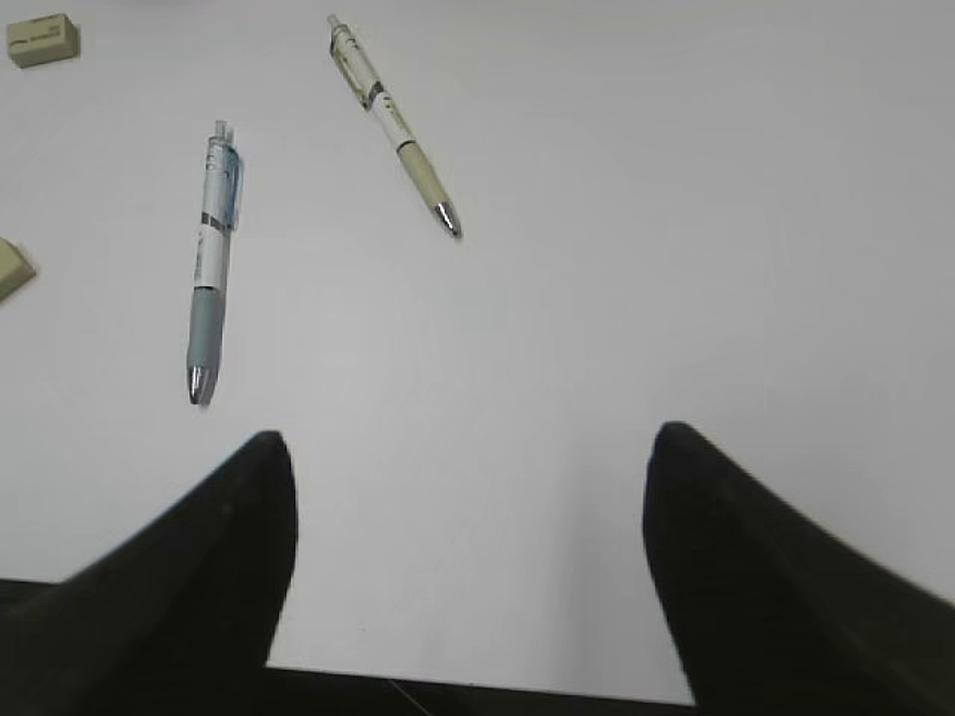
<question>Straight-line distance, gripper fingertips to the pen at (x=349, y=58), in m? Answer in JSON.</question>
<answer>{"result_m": 0.317}</answer>
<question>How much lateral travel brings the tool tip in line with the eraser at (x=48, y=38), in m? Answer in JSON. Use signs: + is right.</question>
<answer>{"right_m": -0.217}</answer>
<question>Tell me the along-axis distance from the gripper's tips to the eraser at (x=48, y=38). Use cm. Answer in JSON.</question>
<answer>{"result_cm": 32.3}</answer>
